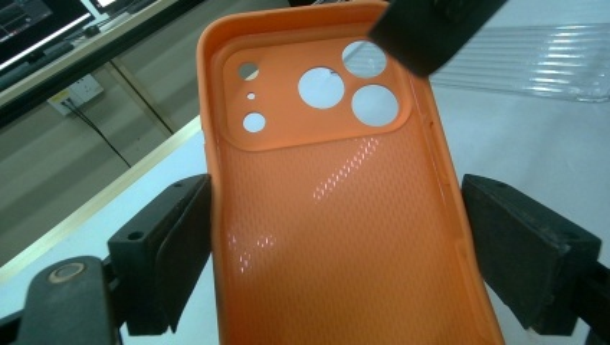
Q1. Judge whether the orange phone case near <338, 216> lies more than 0.04 m away from the camera.
A1. Yep.

Q2. Judge whether point <235, 49> lies more than 0.2 m away from the camera.
A2. Nope.

Q3. Judge whether point <564, 74> lies more than 0.4 m away from the camera.
A3. Nope.

Q4. Judge whether point <404, 32> lies more than 0.16 m away from the camera.
A4. Nope.

Q5. Judge whether point <43, 132> lies more than 0.6 m away from the camera.
A5. Yep.

